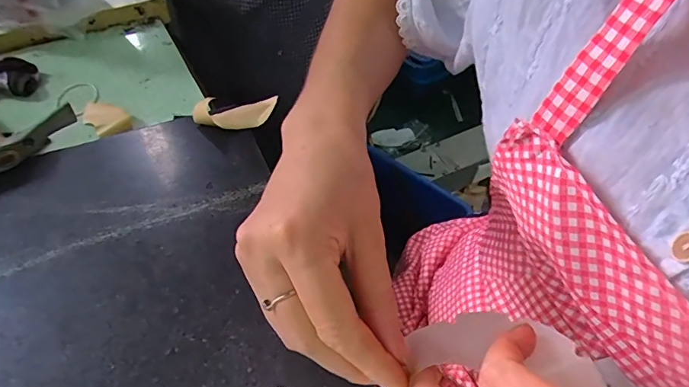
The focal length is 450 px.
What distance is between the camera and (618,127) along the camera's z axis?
181 mm

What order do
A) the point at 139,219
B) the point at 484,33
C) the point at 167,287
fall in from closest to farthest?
the point at 484,33, the point at 167,287, the point at 139,219

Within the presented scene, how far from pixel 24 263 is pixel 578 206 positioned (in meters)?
0.38

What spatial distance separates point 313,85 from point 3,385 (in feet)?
0.92

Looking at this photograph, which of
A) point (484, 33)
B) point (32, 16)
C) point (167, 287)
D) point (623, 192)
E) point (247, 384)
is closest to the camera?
point (623, 192)

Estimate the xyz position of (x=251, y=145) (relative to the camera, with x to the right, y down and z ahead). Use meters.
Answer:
(-0.091, -0.046, 0.435)

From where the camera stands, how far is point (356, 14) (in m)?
0.33

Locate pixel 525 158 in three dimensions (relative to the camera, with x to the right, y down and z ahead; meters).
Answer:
(0.084, -0.016, 0.216)

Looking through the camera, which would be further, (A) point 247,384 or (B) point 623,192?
(A) point 247,384

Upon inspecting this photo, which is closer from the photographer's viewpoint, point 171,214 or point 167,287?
point 167,287

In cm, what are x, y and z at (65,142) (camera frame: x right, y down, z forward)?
(-29.4, -5.3, 46.4)

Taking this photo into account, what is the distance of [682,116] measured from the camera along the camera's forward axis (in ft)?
0.56

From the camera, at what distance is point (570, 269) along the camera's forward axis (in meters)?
0.21

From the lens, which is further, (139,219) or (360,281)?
(139,219)

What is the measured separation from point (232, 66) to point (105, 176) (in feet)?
1.77

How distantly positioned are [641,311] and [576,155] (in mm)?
68

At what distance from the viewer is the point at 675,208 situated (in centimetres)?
16.9

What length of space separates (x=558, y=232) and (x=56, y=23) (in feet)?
2.13

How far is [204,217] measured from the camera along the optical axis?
377 millimetres

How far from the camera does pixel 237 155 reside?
42.8 cm

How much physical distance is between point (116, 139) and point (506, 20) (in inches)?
14.74

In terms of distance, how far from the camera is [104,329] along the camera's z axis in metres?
0.31

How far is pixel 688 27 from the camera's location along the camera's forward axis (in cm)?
17.0
